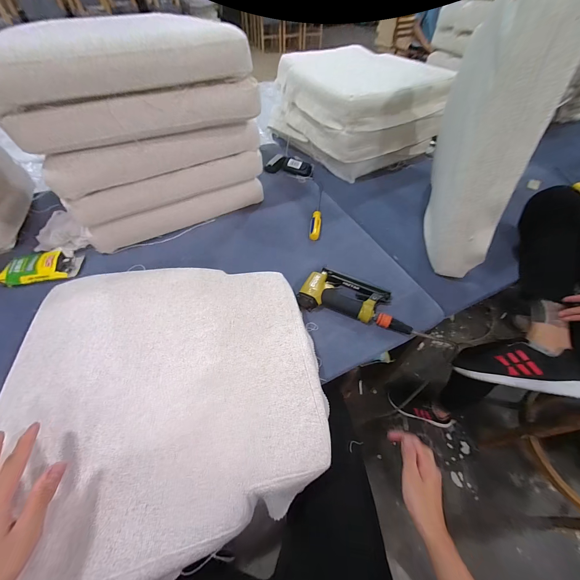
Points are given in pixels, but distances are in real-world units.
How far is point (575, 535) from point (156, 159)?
5.869 feet

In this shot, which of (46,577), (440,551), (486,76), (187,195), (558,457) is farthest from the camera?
(558,457)

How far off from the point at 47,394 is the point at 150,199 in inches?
19.26

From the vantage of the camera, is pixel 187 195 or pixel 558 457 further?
pixel 558 457

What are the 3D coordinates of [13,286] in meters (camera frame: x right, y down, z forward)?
(-0.690, -0.009, 0.654)

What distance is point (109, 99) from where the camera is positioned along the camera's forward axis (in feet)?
1.70

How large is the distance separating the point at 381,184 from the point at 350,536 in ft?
3.19

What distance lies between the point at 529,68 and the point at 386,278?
1.390 ft

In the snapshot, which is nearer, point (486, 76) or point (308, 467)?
point (308, 467)

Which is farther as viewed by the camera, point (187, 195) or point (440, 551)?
point (187, 195)

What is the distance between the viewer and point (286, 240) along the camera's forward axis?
2.517 ft

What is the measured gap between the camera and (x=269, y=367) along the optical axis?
451 millimetres

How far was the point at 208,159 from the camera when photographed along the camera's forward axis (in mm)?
691

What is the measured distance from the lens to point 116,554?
31.2cm

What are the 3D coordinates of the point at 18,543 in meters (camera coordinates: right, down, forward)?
(-0.273, 0.254, 0.263)

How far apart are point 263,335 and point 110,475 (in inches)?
11.38

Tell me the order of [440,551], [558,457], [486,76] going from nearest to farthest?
[440,551]
[486,76]
[558,457]

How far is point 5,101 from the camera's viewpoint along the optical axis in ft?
1.50

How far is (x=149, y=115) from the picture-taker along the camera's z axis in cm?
55.9

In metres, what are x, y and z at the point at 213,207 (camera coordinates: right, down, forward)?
(-0.235, -0.253, 0.806)

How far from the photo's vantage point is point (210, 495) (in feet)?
1.15

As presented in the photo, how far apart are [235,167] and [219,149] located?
2.86 inches

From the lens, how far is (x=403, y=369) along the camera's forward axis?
4.626 feet
